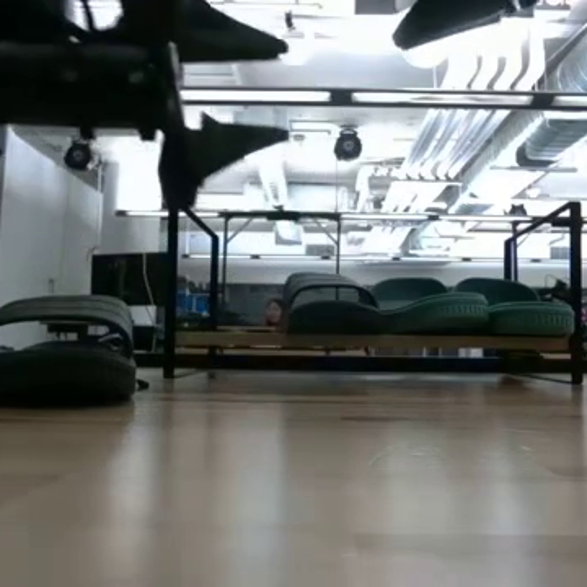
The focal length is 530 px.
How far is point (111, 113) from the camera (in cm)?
35.9
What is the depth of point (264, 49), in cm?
34.6
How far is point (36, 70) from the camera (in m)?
0.34
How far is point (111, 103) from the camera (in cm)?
35.4
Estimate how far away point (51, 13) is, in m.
0.37
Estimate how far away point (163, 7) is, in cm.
30.0
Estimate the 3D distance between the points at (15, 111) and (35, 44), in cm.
4.5
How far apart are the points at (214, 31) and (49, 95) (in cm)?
11.6
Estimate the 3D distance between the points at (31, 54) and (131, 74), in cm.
6.4
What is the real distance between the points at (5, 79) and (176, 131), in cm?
11.4
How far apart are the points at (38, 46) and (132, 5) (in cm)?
9.1
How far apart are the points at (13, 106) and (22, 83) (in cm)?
1.7
